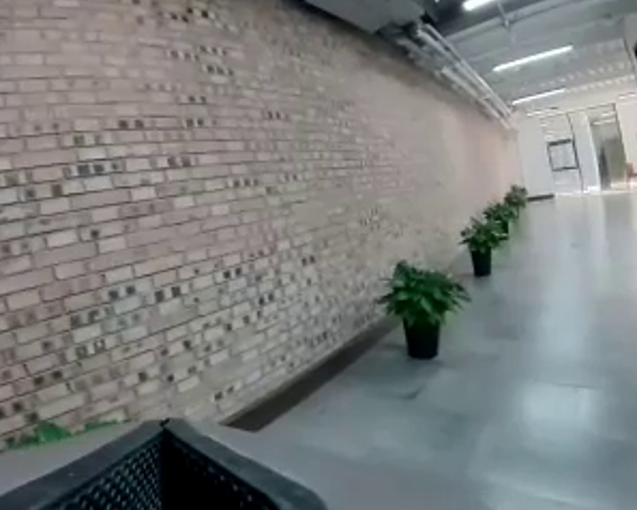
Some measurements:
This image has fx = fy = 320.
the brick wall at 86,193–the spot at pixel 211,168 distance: 0.615 m
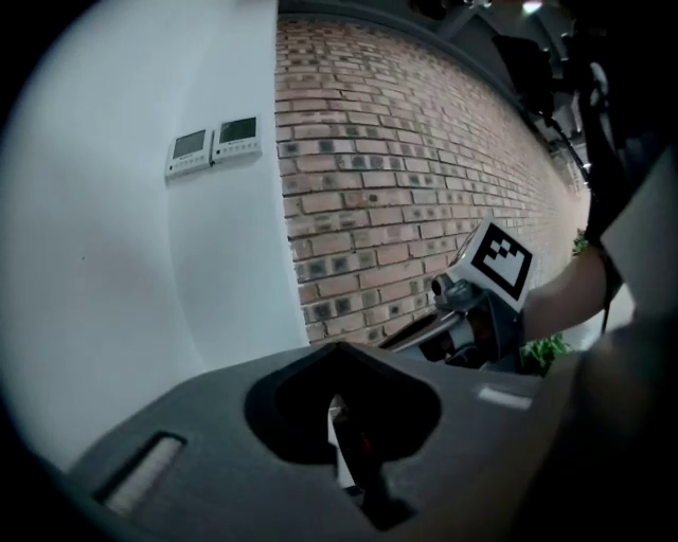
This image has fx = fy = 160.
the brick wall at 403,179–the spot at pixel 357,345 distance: 0.562 m
